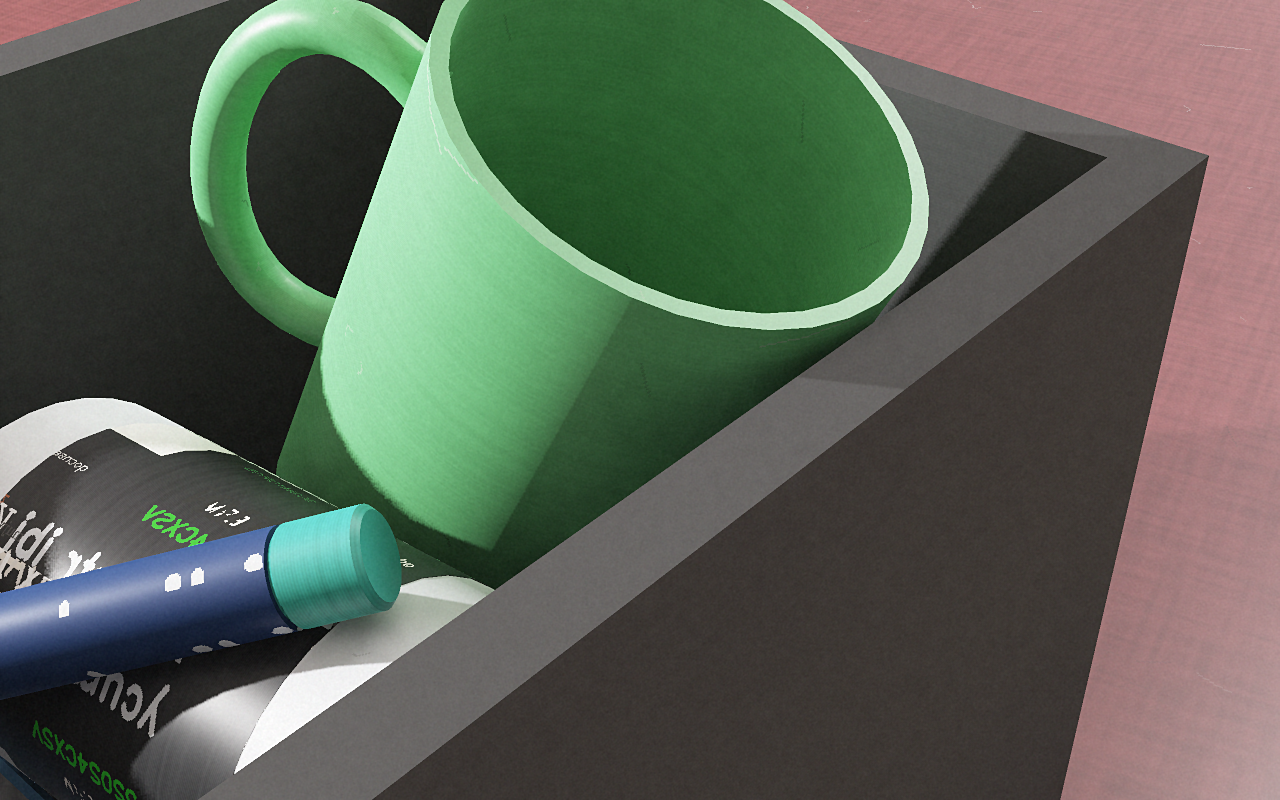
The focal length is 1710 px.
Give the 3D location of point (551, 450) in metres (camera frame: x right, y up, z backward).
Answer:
(-0.014, -0.008, -0.264)

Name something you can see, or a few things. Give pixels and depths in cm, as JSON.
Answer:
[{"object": "mug", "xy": [509, 324], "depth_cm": 24.9}]

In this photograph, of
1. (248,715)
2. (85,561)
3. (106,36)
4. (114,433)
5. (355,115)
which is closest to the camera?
(248,715)

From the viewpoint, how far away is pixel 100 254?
0.357 meters

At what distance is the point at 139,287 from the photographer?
14.51 inches

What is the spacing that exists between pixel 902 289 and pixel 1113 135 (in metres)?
0.055

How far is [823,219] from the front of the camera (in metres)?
0.302

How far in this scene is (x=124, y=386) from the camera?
37.6cm

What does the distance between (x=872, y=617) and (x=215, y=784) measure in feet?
0.329

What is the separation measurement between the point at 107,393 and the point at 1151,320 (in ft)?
0.717

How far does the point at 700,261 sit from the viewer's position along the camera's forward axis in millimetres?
331

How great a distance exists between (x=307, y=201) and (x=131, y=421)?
120 millimetres

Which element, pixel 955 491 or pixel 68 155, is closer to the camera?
pixel 955 491

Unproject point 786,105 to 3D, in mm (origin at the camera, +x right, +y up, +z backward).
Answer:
(26, 52, -301)

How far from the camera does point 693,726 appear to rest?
0.228 metres

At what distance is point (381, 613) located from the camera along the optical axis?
23.9 cm

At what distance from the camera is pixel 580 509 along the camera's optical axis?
0.902 ft

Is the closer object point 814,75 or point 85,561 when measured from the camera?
point 85,561
